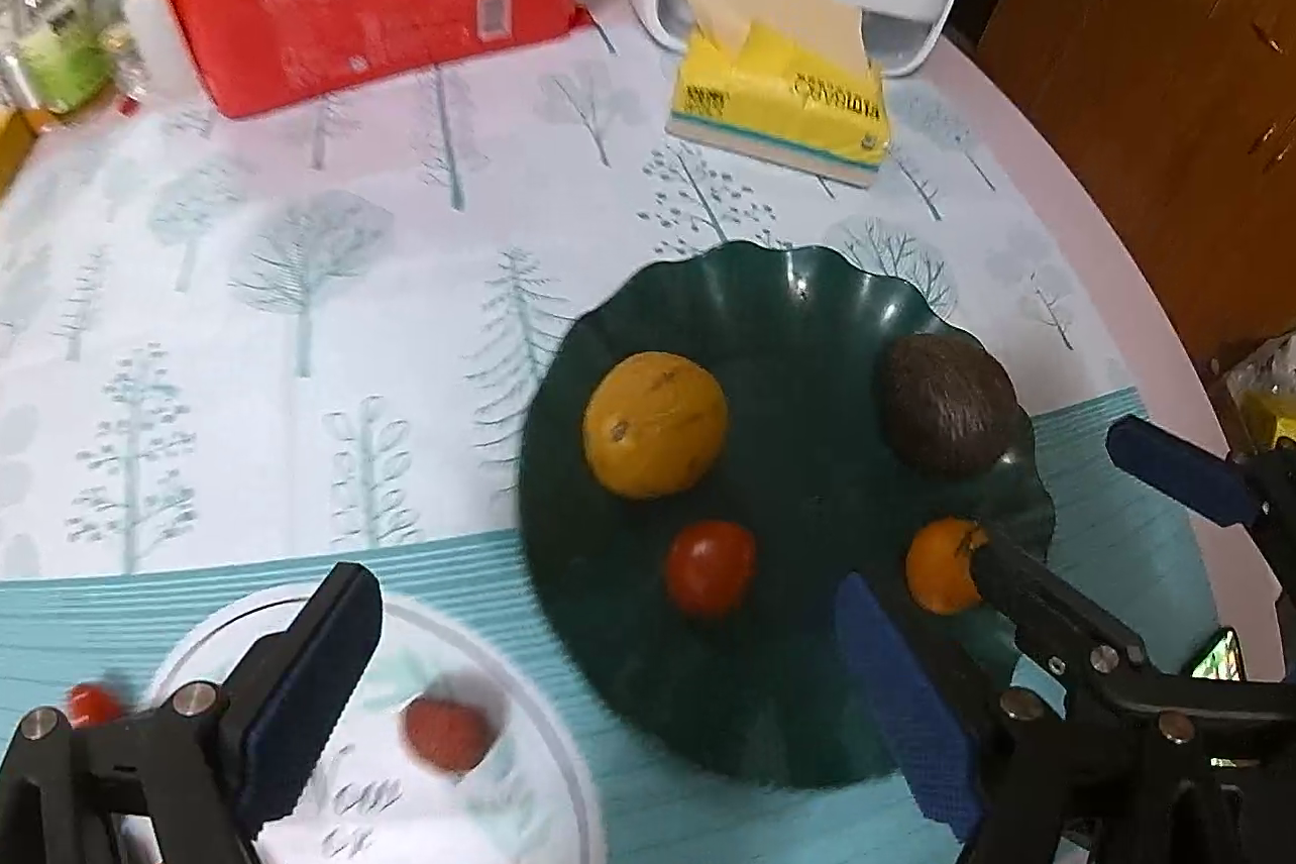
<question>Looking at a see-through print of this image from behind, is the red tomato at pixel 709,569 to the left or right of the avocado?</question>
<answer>right</answer>
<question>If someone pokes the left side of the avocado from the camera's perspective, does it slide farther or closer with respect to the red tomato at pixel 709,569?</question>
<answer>farther</answer>
